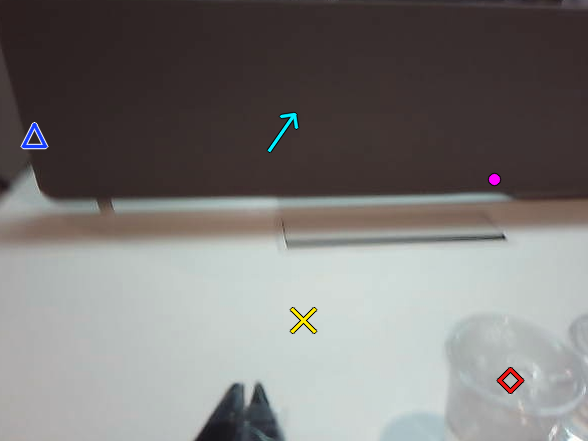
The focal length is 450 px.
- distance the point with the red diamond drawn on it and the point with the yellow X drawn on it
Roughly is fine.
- 30 cm
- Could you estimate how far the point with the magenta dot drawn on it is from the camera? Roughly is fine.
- 86 cm
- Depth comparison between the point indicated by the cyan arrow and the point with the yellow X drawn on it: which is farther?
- the point indicated by the cyan arrow
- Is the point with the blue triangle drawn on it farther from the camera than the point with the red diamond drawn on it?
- yes
